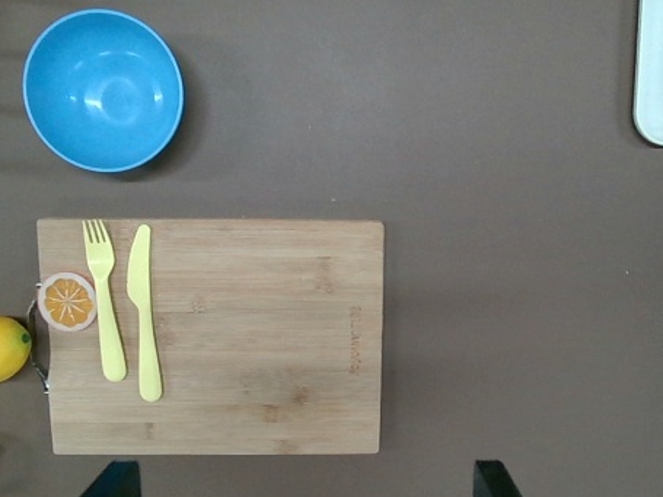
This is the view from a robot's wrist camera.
Not the length, the width: how wide is the orange at pixel column 66, row 293? Answer in a sentence.
Side to side, the width of the orange at pixel column 66, row 293 is about 55 millimetres.
Find the distance between the orange at pixel column 66, row 293 and the camera. Answer in a sentence.
The distance between the lens and the orange at pixel column 66, row 293 is 540 millimetres.
